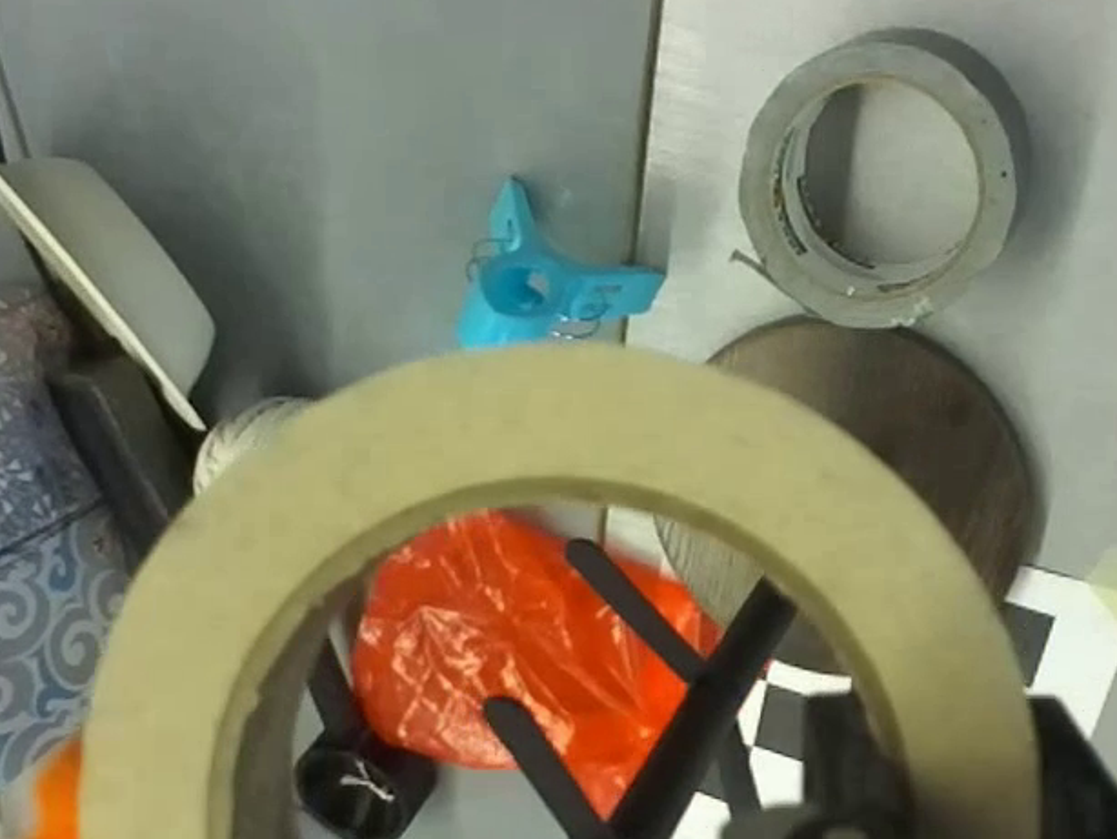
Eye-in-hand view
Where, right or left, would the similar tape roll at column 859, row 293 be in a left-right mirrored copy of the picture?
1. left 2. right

1

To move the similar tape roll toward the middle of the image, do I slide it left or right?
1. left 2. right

1

